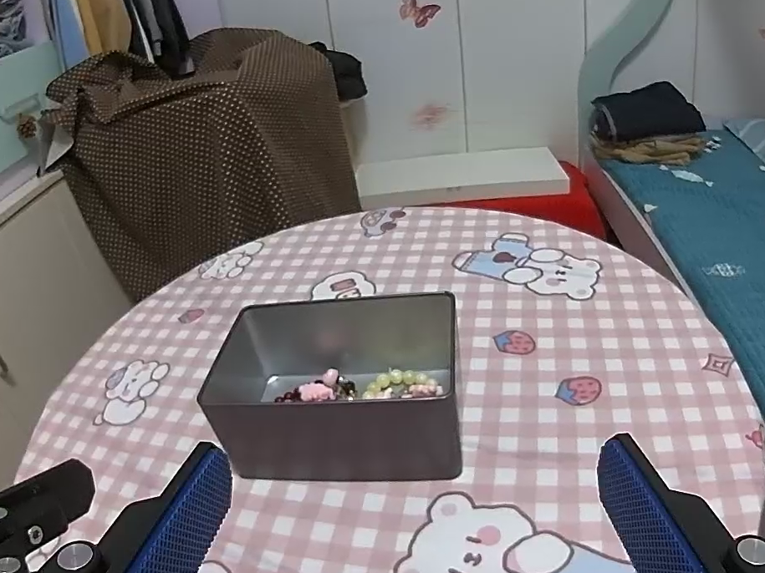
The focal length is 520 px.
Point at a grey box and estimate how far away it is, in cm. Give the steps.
Pixel: (276, 348)
Endpoints: (325, 300), (331, 480)
Size in the image = √((331 − 325)² + (480 − 300)²) = 180 px
Actual size ≈ 11.4 cm
Distance = focal length × actual size / size in the image = 520 × 11.4 / 180 = 32.9 cm
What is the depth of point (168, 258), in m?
1.066
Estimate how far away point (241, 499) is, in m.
0.292
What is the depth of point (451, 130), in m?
1.632
